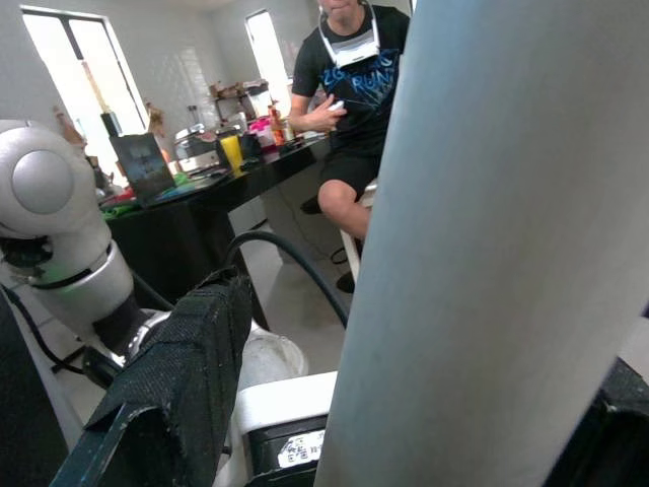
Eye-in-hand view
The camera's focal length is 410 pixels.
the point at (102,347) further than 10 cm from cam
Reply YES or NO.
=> YES.
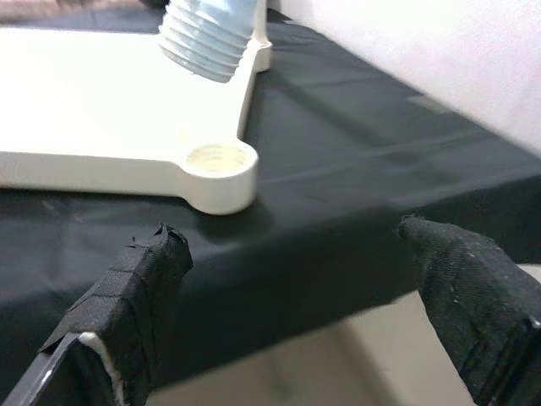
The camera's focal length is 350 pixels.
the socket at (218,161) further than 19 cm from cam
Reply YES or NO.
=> YES.
